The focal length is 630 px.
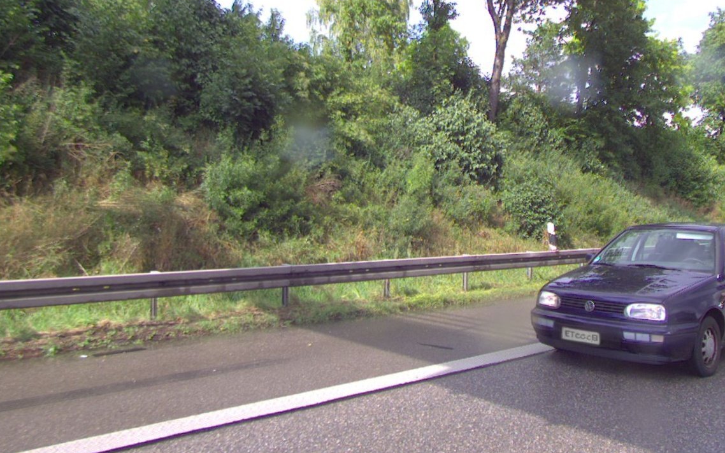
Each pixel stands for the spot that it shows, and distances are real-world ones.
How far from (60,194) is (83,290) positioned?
4728 mm

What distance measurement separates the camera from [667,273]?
241 inches

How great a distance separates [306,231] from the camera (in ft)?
44.3

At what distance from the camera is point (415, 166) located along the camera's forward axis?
16557 millimetres

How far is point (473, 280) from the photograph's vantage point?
13927mm

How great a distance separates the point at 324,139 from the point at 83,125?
17.8 feet

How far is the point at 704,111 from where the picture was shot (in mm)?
35746

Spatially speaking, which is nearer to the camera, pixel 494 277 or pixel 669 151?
pixel 494 277

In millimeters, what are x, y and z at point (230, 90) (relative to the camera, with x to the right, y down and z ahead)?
(-2944, -2925, 14154)

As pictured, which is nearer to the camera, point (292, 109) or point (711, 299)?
point (711, 299)

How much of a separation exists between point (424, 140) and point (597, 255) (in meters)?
11.1

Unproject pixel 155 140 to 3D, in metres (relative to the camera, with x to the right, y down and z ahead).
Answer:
(-4.22, -1.68, 12.91)

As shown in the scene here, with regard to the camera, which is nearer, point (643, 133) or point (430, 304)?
point (430, 304)

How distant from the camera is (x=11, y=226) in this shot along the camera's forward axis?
400 inches

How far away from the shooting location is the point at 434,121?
19.0 meters

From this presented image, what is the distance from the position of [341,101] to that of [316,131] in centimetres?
123

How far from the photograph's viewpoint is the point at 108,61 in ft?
43.9

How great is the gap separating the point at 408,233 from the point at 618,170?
13.8m

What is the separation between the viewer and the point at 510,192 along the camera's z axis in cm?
1832

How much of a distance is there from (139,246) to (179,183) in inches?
105

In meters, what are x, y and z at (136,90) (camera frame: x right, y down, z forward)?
(-5.11, -2.96, 14.35)

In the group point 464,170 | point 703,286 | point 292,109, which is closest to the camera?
point 703,286

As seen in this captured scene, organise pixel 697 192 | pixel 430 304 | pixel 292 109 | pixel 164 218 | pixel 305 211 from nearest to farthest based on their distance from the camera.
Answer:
pixel 430 304, pixel 164 218, pixel 305 211, pixel 292 109, pixel 697 192
